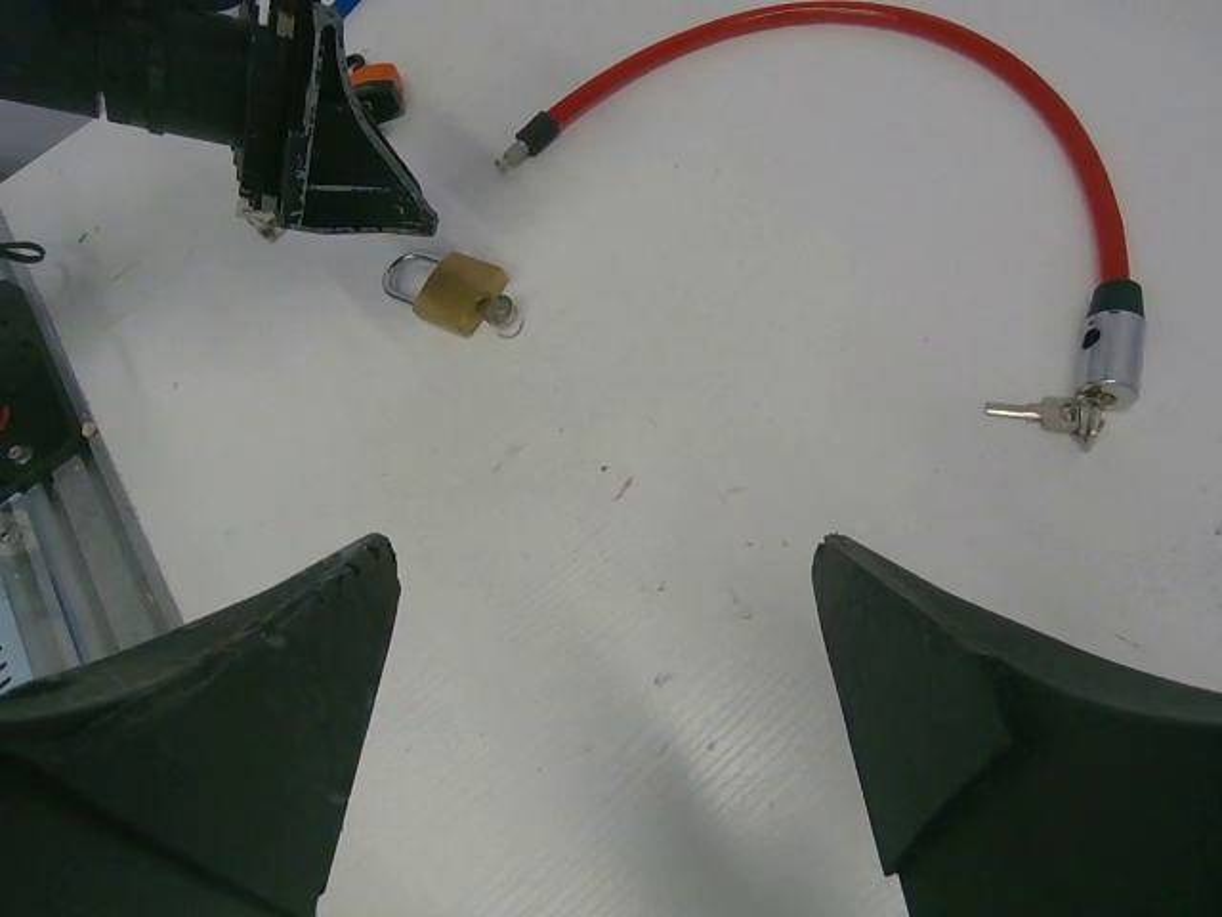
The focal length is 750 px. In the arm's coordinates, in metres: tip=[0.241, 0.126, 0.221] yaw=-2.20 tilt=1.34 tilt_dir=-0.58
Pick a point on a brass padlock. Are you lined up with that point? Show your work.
Brass padlock: pixel (461, 297)
Where the gripper would land if lowered straight down: (712, 701)
Gap right in the image ≈ -0.134 m
Gap up in the image ≈ 0.233 m
Image right, in the arm's axes = (cos(yaw), sin(yaw)) = (cos(-2.20), sin(-2.20)) = (-0.589, -0.808)
Image up, in the arm's axes = (-sin(yaw), cos(yaw)) = (0.808, -0.589)
Move = gap right × image right + gap up × image up = -0.134 × (-0.589, -0.808) + 0.233 × (0.808, -0.589) = (0.267, -0.029) m
Goal = tip + move = (0.241, 0.126) + (0.267, -0.029) = (0.508, 0.097) m
Length of the move = √(0.267² + (-0.029)²) = 0.269 m
Lined up (within 0.02 m)? 0.269 ≥ 0.02, so no
